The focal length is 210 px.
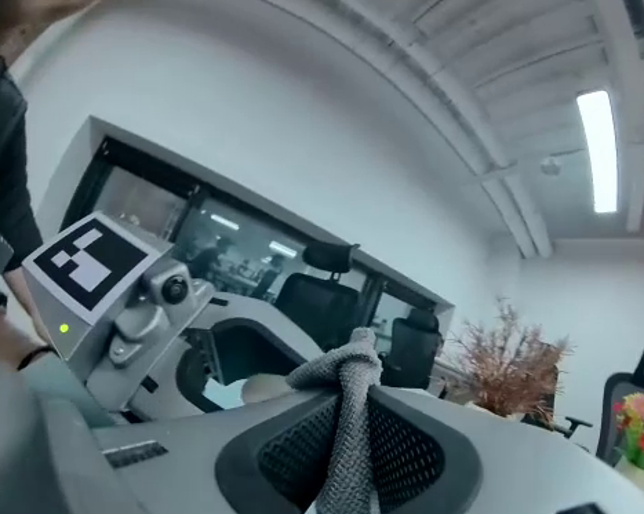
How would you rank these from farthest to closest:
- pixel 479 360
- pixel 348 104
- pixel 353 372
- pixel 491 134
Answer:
1. pixel 348 104
2. pixel 491 134
3. pixel 479 360
4. pixel 353 372

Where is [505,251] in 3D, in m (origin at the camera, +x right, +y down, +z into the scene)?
(2.980, -0.178, 2.647)

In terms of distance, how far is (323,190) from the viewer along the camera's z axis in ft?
5.71

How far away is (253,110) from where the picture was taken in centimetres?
152.0

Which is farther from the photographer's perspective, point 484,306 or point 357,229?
point 484,306

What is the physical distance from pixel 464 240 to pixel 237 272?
2.83 metres

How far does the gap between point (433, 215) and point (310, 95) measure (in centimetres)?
182.0

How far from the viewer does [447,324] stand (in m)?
2.41

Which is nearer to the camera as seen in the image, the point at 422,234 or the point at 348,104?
the point at 348,104

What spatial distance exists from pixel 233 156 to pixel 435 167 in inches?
86.46

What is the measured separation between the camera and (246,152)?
151.7 cm

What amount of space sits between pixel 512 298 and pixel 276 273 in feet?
10.72

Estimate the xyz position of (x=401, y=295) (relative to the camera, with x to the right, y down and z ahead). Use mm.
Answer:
(989, 472, 2419)

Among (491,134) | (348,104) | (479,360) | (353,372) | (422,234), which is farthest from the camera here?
(422,234)

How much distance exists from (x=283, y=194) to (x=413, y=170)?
1.48 metres

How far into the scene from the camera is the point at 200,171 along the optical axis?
1.46 metres

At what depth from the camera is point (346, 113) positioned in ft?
5.98

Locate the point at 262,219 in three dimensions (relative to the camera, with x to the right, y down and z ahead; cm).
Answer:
(-52.0, -32.8, 183.2)

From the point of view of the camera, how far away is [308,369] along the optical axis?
0.10 meters

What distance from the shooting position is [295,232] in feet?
6.37

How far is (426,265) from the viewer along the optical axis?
2.21 m

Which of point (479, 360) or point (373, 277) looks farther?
point (373, 277)

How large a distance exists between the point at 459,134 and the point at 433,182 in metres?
0.74
